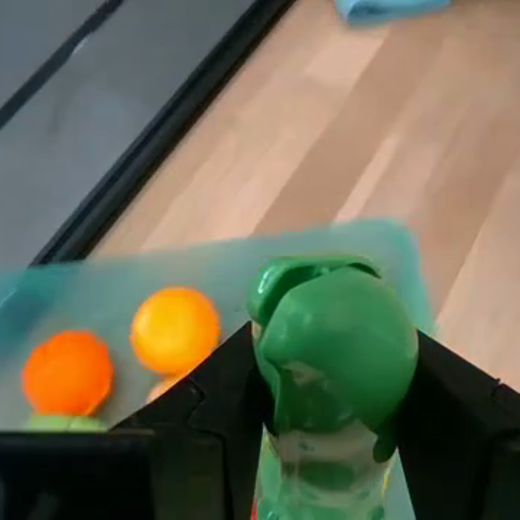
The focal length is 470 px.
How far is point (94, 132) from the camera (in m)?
1.56
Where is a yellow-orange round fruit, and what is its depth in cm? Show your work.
Location: (175, 322)
Edge pixels: (141, 362), (206, 298)
Size in pixels = √((206 − 141)² + (362 − 298)²) = 91 px
Real size ≈ 5.2 cm
Distance from the camera = focal length × real size ÷ size in pixels = 470 × 5.2 ÷ 91 = 26.9 cm
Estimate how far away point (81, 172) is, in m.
1.49
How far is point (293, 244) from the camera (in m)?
0.33
